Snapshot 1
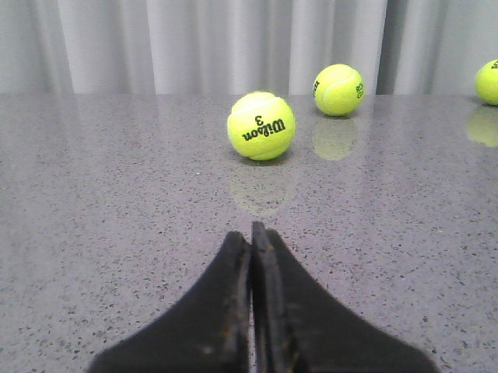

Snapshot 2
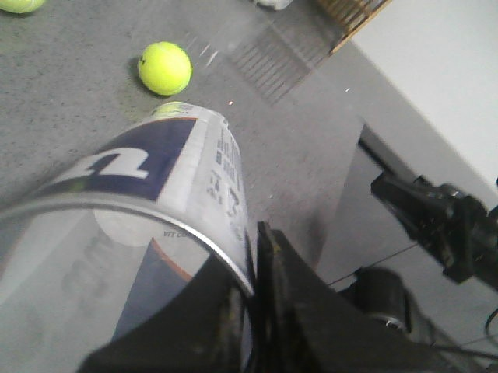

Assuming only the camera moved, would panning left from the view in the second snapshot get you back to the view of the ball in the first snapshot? yes
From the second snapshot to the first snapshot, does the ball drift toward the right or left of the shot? right
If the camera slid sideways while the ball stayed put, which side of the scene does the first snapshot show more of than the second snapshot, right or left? left
